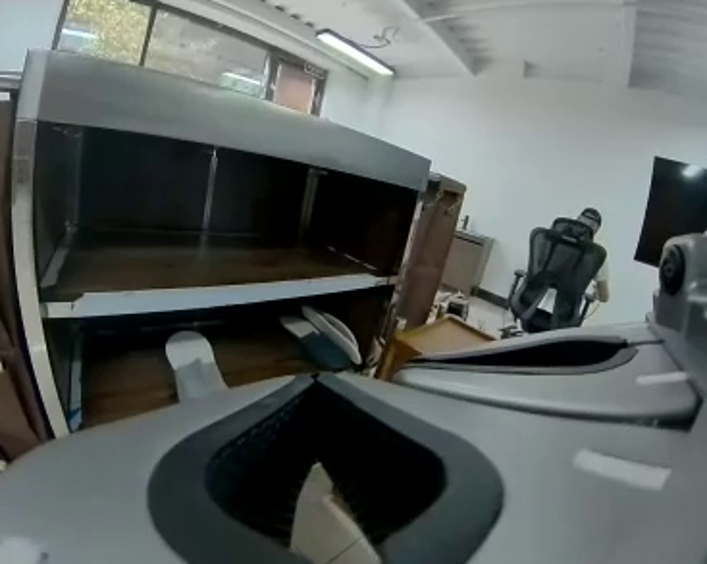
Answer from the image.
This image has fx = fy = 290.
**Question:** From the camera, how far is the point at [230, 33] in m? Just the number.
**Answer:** 2.44

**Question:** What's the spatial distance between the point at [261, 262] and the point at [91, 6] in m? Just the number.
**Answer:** 3.40

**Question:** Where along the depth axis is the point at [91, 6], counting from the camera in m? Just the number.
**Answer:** 1.30

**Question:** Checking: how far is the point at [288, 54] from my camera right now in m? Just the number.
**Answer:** 3.06

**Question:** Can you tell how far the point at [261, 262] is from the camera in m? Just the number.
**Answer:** 0.63

